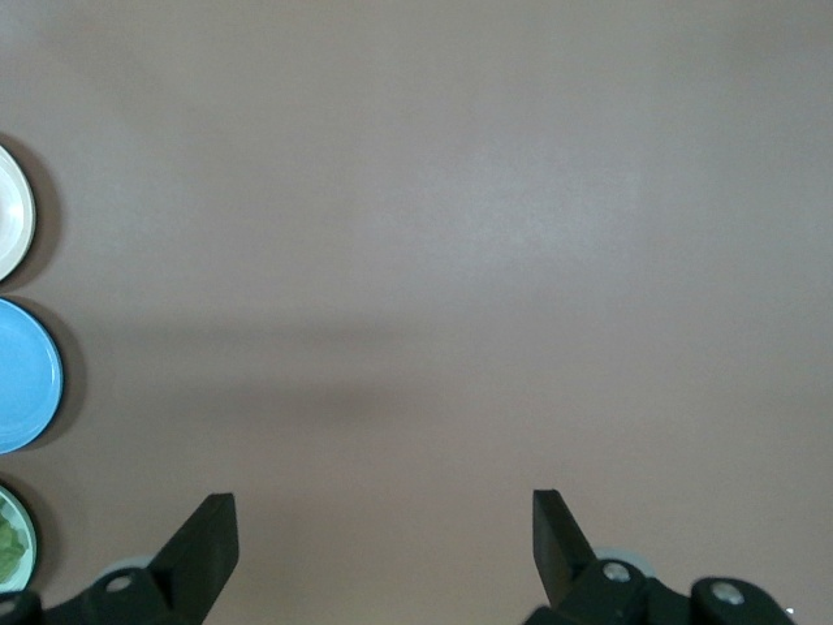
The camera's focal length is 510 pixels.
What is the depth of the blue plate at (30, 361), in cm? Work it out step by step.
Physical span ~ 15.2 cm
Edge pixels: (31, 317), (31, 440)
Span in pixels = 440 - 317 = 123 px
Distance from the camera = focal length * physical span / span in pixels = 510 * 15.2 / 123 = 63.0 cm
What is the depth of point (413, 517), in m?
0.64
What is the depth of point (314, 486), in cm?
63.3
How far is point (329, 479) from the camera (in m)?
0.63
